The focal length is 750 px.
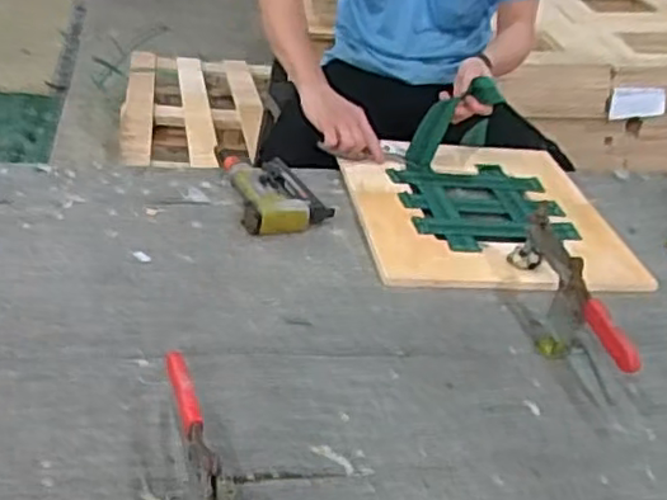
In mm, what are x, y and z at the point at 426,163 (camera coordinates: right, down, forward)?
(151, -144, 1332)

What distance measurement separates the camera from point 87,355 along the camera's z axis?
801mm

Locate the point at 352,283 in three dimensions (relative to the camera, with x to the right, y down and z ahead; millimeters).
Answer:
(23, 48, 1031)

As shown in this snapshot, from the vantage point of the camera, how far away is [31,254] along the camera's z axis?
946mm

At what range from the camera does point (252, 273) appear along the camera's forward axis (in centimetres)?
100.8

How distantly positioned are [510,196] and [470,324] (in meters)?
0.358

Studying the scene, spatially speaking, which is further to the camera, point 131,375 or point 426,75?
point 426,75

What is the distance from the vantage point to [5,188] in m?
1.098

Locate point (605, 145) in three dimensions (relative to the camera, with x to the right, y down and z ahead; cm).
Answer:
(79.3, -30.2, 241.2)

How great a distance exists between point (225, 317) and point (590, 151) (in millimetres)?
1800

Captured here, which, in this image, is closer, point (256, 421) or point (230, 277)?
point (256, 421)

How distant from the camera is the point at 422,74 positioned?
1663 millimetres

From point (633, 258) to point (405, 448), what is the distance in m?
0.563

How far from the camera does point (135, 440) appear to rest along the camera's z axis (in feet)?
2.372

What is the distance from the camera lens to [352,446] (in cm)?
77.1

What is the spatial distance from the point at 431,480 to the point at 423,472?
12 mm

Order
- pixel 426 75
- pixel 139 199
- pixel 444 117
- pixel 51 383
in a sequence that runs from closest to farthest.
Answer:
pixel 51 383 → pixel 139 199 → pixel 444 117 → pixel 426 75

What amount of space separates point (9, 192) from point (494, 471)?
78.5 cm

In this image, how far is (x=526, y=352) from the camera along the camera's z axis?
3.200 ft

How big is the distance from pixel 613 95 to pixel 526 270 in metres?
1.368

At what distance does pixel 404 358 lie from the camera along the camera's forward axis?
0.904 metres

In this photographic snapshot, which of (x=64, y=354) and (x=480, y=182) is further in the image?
(x=480, y=182)

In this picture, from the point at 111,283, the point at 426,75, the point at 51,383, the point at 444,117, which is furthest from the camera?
the point at 426,75
